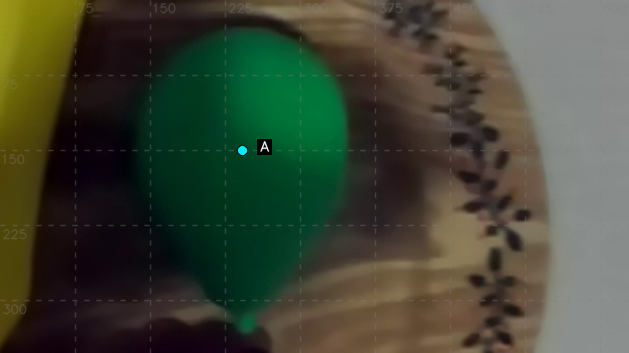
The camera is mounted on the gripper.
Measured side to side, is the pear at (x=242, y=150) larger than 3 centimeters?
Yes
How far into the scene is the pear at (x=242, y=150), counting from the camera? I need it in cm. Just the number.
19.1
